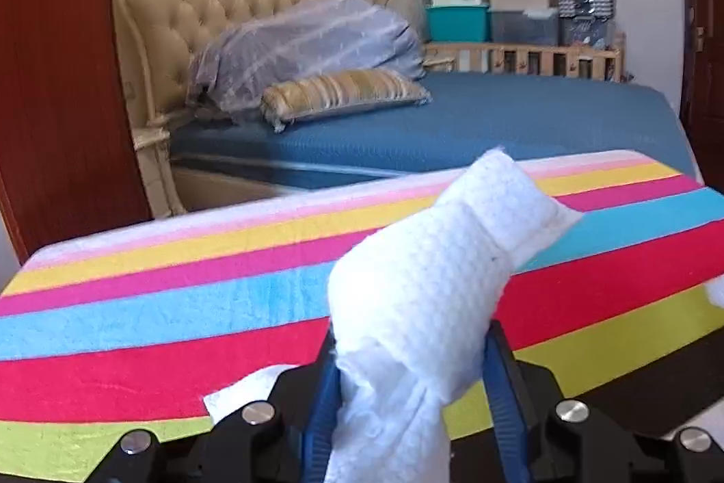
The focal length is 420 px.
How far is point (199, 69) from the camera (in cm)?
147.1
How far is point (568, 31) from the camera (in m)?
2.907
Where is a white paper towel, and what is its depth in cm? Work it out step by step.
Location: (411, 297)
Edges: (328, 298), (480, 364)
Span in the image = sqrt((480 - 328)^2 + (364 - 298)^2) = 166 px
Real span: about 4.4 cm
Depth = focal length * real span / span in the image = 420 * 4.4 / 166 = 11.1 cm
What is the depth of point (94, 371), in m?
0.206
